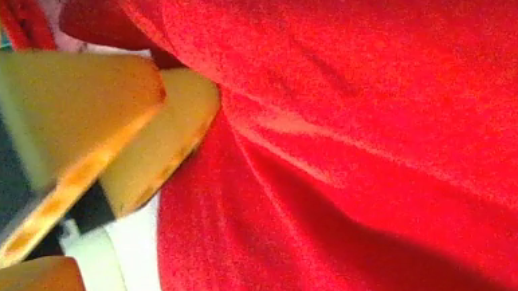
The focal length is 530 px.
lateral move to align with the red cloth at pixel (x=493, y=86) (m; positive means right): +0.025
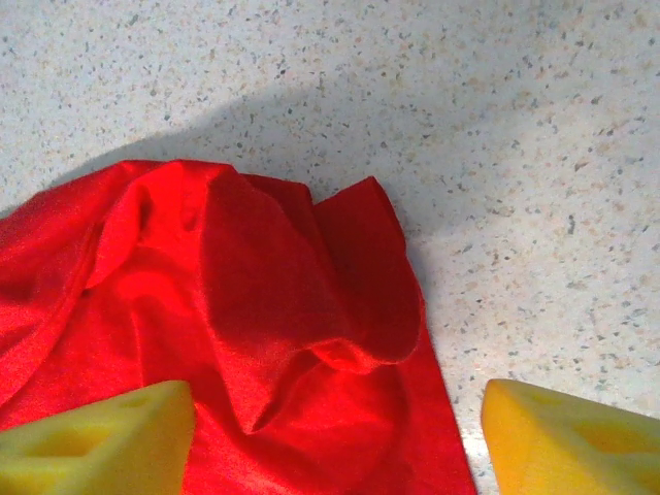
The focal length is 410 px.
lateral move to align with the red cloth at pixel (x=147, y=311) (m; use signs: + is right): -0.109
